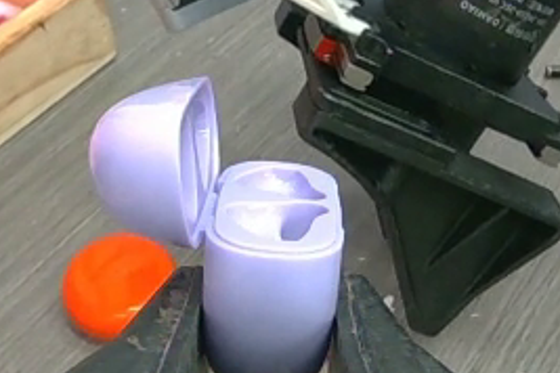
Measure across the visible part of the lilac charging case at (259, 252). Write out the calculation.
True size ≈ 4.7 cm
Opposite edges: (151, 89), (326, 353)
Size in the image = √((326 - 151)² + (353 - 89)²) = 317 px
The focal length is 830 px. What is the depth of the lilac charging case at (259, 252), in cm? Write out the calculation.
Depth = focal length · true size / size in the image = 830 · 4.7 / 317 = 12.3 cm
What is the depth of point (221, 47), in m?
0.47
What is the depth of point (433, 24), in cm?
26.2
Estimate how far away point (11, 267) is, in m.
0.37
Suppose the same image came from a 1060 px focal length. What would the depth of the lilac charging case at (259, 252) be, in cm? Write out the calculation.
Depth = focal length · true size / size in the image = 1060 · 4.7 / 317 = 15.7 cm
